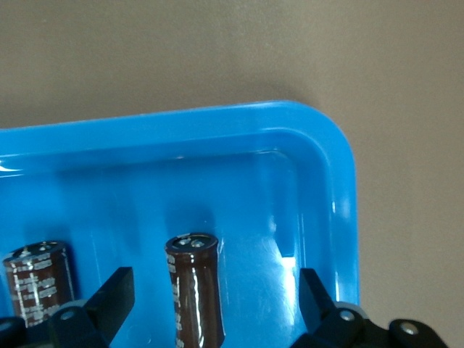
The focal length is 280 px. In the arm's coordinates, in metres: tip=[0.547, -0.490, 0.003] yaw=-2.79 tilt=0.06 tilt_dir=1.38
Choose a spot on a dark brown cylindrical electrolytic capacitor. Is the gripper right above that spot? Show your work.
Dark brown cylindrical electrolytic capacitor: at (195, 286)
Going straight down, the gripper lands at: (216, 283)
Error right in the image ≈ -0.009 m
Error up in the image ≈ 0.011 m
Image right, in the arm's axes = (cos(yaw), sin(yaw)) = (cos(-2.79), sin(-2.79)) = (-0.939, -0.344)
Image up, in the arm's axes = (-sin(yaw), cos(yaw)) = (0.344, -0.939)
Move = error right × image right + error up × image up = -0.009 × (-0.939, -0.344) + 0.011 × (0.344, -0.939) = (0.012, -0.007) m
Target = tip + move = (0.547, -0.490) + (0.012, -0.007) = (0.559, -0.497) m
Distance to move = √(0.012² + (-0.007)²) = 0.014 m
Lined up (within 0.02 m)? 0.014 < 0.02, so yes
